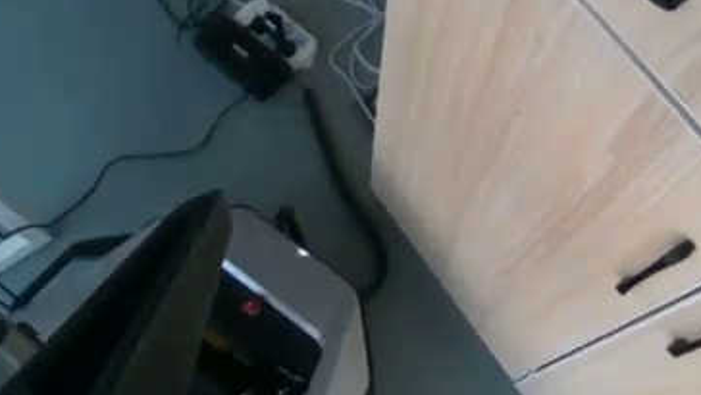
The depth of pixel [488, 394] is 43.0 inches.
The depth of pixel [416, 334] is 44.8 inches.
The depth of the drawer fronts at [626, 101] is 16.9 inches.
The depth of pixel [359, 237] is 47.7 inches.
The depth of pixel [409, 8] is 25.9 inches.
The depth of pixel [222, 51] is 53.2 inches.
